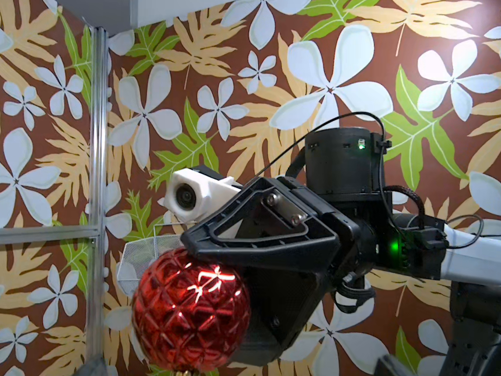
Estimate the camera's range to the glossy faceted red bauble at <192, 296>. Answer in millimetres. Roughly is fine. 125 millimeters
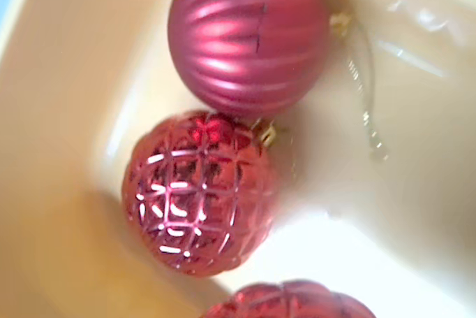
Estimate the camera's range to the shiny ribbed red bauble at <250, 7>. Answer in millimetres. Roughly is fine. 148 millimeters
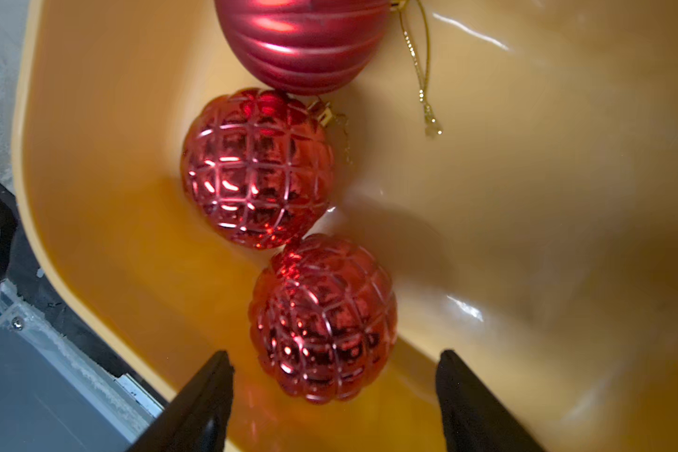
Estimate the camera's range to the yellow tray at <574, 232>. Answer in millimetres. Roughly is fine. 116 millimeters
